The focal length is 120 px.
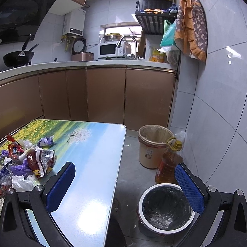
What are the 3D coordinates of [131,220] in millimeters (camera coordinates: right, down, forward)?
(45, 545, 496)

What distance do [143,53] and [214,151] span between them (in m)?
1.490

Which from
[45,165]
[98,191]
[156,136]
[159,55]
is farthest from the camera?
[159,55]

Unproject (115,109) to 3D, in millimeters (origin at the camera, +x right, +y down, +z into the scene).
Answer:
(-84, -146, 1222)

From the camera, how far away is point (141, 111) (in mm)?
1144

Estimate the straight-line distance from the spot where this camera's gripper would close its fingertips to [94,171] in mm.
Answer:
206

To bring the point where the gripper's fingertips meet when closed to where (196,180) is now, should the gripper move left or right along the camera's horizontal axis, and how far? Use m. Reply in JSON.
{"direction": "right", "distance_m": 0.054}

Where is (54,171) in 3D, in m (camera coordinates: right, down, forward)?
(-0.199, 0.137, 0.275)

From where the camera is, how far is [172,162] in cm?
65.0

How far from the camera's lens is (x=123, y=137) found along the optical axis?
45.4 centimetres

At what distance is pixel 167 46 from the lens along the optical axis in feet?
2.103

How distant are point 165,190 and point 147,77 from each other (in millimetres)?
899

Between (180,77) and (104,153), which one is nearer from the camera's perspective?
(104,153)

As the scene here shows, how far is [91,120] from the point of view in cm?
138.2

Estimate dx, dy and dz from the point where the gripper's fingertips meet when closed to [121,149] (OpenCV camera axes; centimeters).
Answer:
(-0.9, 4.4, 26.0)

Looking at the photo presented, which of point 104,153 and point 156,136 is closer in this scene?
point 104,153

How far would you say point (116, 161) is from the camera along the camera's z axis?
1.095 ft

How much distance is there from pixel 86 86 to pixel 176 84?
91.2cm

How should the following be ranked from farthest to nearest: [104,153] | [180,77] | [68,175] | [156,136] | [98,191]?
[156,136] > [180,77] > [104,153] > [98,191] > [68,175]

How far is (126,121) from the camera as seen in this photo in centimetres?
123.7

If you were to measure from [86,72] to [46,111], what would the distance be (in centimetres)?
62.6

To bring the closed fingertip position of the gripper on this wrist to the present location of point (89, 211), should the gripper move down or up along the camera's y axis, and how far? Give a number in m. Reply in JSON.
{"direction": "down", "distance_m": 0.141}

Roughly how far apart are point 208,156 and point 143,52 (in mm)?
1496

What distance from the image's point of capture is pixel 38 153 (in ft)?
0.893

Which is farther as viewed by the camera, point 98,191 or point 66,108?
point 66,108

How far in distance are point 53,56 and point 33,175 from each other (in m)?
1.560

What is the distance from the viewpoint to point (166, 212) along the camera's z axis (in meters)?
0.466
